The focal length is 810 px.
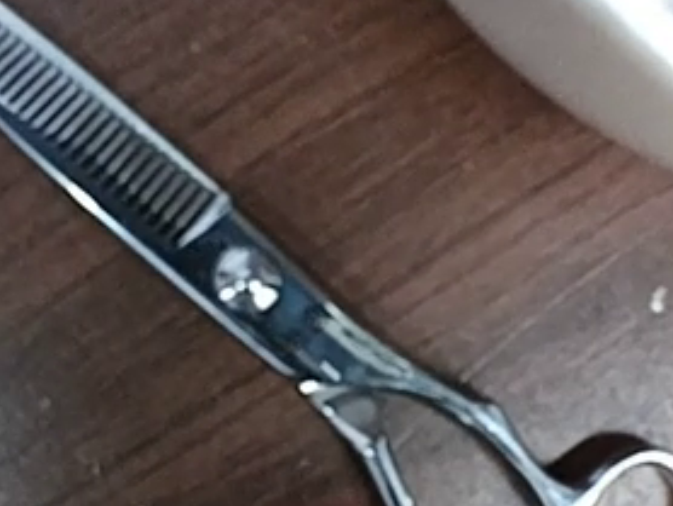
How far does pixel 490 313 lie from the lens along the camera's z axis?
0.11 m

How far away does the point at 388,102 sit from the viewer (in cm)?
11.1

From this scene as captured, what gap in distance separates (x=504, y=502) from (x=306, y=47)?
0.231 ft

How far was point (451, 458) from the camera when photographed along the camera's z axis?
111 mm

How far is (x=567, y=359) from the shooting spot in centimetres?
11.4

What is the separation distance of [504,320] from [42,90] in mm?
72

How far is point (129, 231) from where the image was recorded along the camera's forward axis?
0.11 metres

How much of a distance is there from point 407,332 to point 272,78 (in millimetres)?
39

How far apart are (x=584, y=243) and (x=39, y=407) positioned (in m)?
0.08

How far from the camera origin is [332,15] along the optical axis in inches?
4.36

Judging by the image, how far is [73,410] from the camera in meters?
0.11

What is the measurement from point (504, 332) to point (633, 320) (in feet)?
0.07

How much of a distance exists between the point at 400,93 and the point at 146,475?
2.49 inches

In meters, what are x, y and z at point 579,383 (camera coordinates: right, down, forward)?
(0.035, 0.019, 0.114)

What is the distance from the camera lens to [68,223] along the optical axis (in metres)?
0.11

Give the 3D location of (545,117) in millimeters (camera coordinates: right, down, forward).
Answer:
(30, -20, 114)

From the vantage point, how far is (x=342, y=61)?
111 mm

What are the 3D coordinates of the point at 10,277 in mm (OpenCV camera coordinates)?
(-44, 3, 105)
